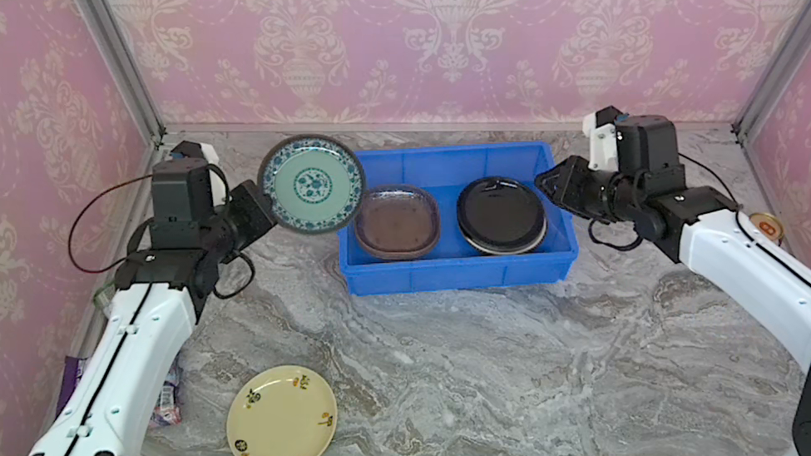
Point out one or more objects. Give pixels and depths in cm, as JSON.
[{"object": "yellow floral plate", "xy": [281, 419], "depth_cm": 86.8}]
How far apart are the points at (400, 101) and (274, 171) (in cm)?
42.0
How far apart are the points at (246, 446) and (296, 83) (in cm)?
65.4
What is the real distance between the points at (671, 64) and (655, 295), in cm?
44.9
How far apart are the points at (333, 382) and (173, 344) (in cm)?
40.4
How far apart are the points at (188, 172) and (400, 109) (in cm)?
66.2
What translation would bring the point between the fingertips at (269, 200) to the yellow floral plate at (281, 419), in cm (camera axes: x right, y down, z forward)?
1.4, 30.8, 1.7
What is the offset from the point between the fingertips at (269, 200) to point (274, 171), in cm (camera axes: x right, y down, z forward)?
0.2, -4.1, 2.1
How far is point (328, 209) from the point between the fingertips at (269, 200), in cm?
8.3
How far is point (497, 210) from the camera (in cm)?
106.0
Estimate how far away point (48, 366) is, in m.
0.937
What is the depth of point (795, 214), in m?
1.124
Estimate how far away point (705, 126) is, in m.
1.275
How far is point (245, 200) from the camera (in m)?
0.744
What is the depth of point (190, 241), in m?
0.636
